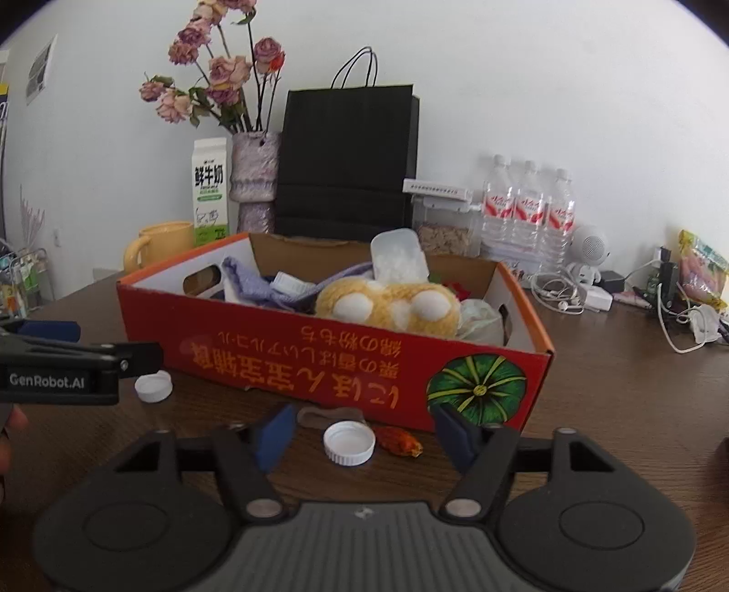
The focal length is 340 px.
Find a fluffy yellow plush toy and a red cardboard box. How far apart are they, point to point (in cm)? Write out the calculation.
Fluffy yellow plush toy: at (428, 309), depth ≈ 21.4 cm
Red cardboard box: at (391, 375), depth ≈ 19.7 cm
Offset in the image plane ≈ 4.7 cm
Depth offset = 21.4 - 19.7 = 1.7 cm
Distance = sqrt(offset in the image plane^2 + depth offset^2) = sqrt(4.7^2 + 1.7^2) = 5.0 cm
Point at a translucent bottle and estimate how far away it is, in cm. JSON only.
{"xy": [497, 188], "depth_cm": 57.1}
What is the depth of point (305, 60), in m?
0.572
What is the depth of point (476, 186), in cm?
60.6
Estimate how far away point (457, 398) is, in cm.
19.4
